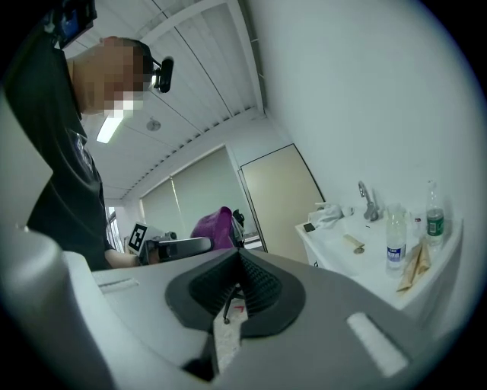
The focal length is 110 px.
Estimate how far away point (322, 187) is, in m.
1.265
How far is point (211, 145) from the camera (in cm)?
234.9
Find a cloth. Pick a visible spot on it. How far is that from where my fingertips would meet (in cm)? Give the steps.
Where the fingertips would meet: pixel (236, 246), depth ~ 10.7 cm
Cloth: pixel (215, 226), depth ~ 20.2 cm
Ahead = object depth - fingertip depth = 20.2 - 10.7 = 9.5 cm
Right of the fingertips ~ -4.3 cm
Down from the fingertips ~ 0.9 cm
Distance = sqrt(ahead**2 + right**2 + down**2) = sqrt(9.5**2 + (-4.3)**2 + 0.9**2) = 10.5 cm
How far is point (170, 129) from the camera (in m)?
1.787
